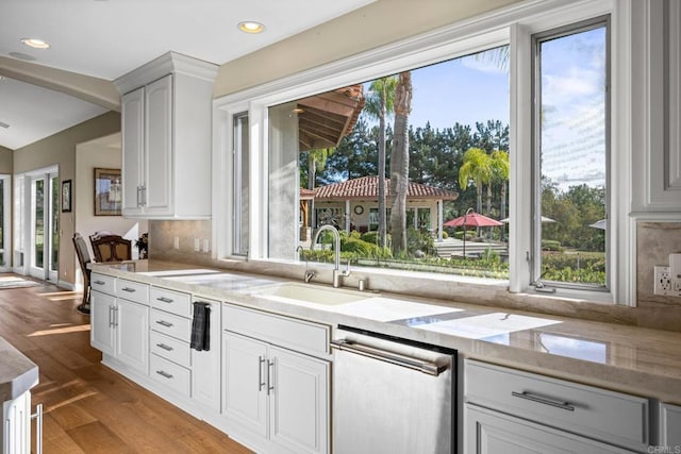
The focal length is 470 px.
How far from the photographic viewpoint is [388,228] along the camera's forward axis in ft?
9.59

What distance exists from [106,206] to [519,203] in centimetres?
773

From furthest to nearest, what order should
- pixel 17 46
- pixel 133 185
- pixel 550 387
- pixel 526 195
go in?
pixel 133 185
pixel 17 46
pixel 526 195
pixel 550 387

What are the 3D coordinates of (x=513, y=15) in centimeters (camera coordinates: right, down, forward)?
(79, -97, 215)

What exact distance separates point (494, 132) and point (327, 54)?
48.1 inches

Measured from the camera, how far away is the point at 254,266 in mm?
3590

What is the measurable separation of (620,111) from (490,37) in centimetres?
76

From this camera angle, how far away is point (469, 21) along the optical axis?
90.0 inches

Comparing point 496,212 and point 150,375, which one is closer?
point 496,212

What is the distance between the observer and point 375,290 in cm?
272

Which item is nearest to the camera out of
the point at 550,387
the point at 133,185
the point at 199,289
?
the point at 550,387

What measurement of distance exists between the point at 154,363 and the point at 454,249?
222 cm

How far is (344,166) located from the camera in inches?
125

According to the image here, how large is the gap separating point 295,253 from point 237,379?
113 cm

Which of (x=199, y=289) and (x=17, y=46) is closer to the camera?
(x=199, y=289)

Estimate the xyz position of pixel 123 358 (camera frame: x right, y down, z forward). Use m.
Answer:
(-1.66, 1.01, 3.61)

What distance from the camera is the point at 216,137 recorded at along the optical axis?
3.92 m

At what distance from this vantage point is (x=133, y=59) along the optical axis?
3719 mm

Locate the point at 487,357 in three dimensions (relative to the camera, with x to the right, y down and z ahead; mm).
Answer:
(505, 448, 1613)

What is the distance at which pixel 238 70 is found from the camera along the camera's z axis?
3.70m

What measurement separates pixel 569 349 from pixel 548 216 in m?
0.83

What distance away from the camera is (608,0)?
1911mm
